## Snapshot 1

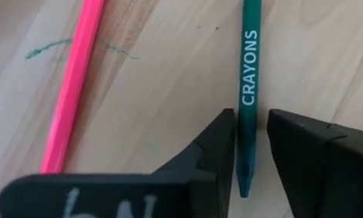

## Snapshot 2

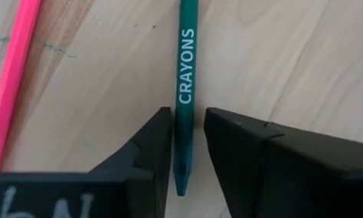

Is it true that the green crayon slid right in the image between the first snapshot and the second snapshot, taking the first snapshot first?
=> no
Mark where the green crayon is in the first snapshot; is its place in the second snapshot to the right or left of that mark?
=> left
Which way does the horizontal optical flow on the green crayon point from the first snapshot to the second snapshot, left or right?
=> left
